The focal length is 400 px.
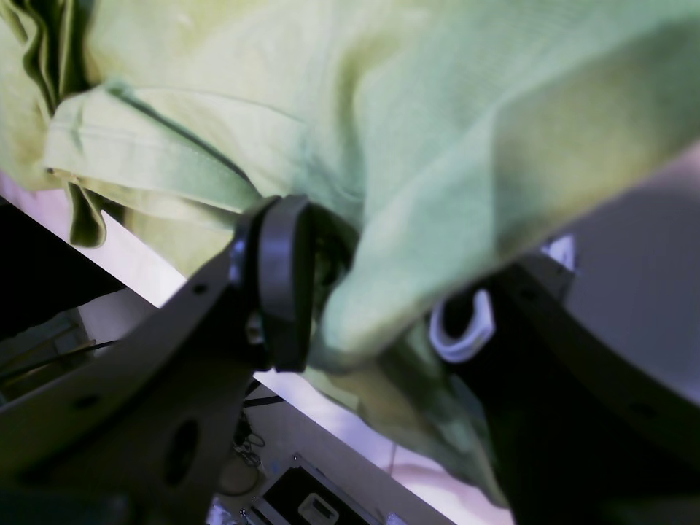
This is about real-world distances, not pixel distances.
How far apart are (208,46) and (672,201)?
128mm

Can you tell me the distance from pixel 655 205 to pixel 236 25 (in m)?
0.12

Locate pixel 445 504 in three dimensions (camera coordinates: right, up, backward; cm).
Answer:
(3.9, -9.8, -16.0)

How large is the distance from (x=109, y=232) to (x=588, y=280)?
0.904 ft

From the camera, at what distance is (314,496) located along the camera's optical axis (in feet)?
5.05

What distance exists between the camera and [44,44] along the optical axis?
17.1cm

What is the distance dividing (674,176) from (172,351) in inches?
3.92

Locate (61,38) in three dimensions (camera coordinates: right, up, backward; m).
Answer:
(-0.121, 0.094, -0.171)

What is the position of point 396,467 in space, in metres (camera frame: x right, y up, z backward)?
(0.020, -0.088, -0.171)

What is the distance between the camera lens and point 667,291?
0.09 m

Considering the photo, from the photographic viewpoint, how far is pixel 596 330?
0.10m

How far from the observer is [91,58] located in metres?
0.17

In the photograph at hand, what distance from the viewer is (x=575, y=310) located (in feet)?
0.33

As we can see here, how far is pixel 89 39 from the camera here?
0.17 m

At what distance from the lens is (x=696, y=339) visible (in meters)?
0.09

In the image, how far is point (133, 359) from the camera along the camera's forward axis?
0.07 m
